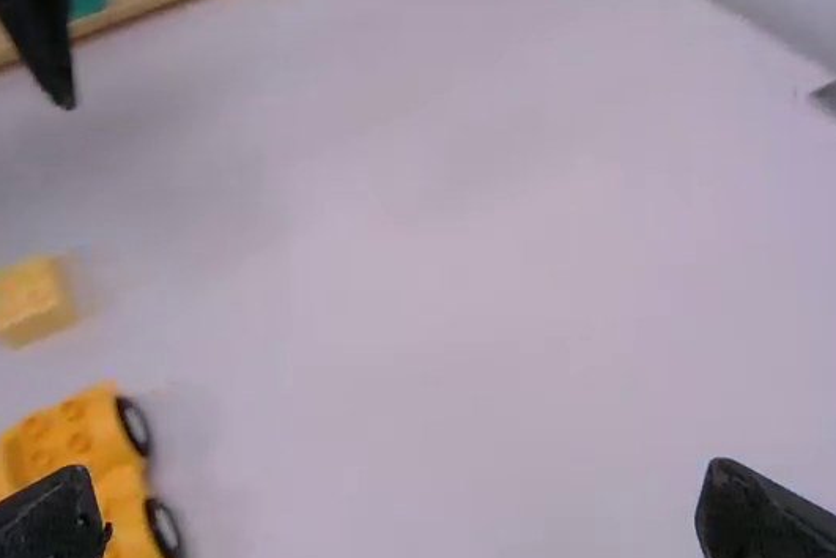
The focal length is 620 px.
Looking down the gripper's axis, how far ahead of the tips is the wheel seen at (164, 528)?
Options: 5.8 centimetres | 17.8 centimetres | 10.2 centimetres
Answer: 10.2 centimetres
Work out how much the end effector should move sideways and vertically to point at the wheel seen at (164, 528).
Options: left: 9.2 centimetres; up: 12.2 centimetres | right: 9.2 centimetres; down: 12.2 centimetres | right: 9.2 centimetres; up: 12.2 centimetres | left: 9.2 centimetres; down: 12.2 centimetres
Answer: left: 9.2 centimetres; down: 12.2 centimetres
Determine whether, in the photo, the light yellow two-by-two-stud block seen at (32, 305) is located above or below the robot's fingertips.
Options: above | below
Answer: above
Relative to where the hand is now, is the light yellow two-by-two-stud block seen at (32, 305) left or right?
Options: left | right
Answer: left
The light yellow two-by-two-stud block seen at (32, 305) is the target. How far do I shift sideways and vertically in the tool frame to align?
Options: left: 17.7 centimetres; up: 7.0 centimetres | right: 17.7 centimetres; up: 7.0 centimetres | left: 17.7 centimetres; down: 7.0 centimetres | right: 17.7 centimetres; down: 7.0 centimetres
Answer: left: 17.7 centimetres; down: 7.0 centimetres
